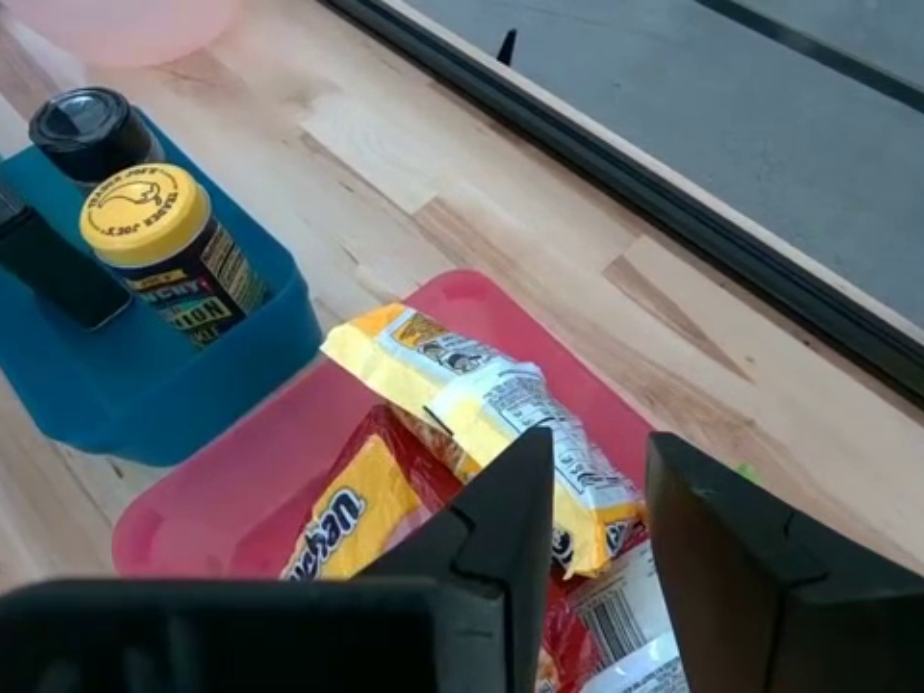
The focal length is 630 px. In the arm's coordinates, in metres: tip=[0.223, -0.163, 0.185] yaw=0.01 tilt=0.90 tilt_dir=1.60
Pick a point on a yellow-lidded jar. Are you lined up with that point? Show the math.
Yellow-lidded jar: at (154, 233)
Where the gripper would land if lowered vertically: (588, 564)
Offset right in the picture ≈ -0.172 m
Offset up in the picture ≈ 0.129 m
Picture right, in the arm's axes = (cos(yaw), sin(yaw)) = (cos(0.01), sin(0.01)) = (1.000, 0.010)
Picture up, in the arm's axes = (-sin(yaw), cos(yaw)) = (-0.010, 1.000)
Move = offset right · picture right + offset up · picture up = -0.172 · (1.000, 0.010) + 0.129 · (-0.010, 1.000) = (-0.173, 0.127) m
Goal = tip + move = (0.223, -0.163) + (-0.173, 0.127) = (0.050, -0.036) m
Length of the move = √((-0.173)² + 0.127²) = 0.215 m
Lined up (within 0.02 m)? 0.215 ≥ 0.02, so no
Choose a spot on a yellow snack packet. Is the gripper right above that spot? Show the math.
Yellow snack packet: at (459, 385)
Where the gripper would land if lowered vertically: (588, 564)
Offset right in the picture ≈ -0.040 m
Offset up in the picture ≈ 0.054 m
Picture right, in the arm's axes = (cos(yaw), sin(yaw)) = (cos(0.01), sin(0.01)) = (1.000, 0.010)
Picture up, in the arm's axes = (-sin(yaw), cos(yaw)) = (-0.010, 1.000)
Move = offset right · picture right + offset up · picture up = -0.040 · (1.000, 0.010) + 0.054 · (-0.010, 1.000) = (-0.041, 0.054) m
Goal = tip + move = (0.223, -0.163) + (-0.041, 0.054) = (0.182, -0.109) m
Length of the move = √((-0.041)² + 0.054²) = 0.068 m
Lined up (within 0.02 m)? 0.068 ≥ 0.02, so no
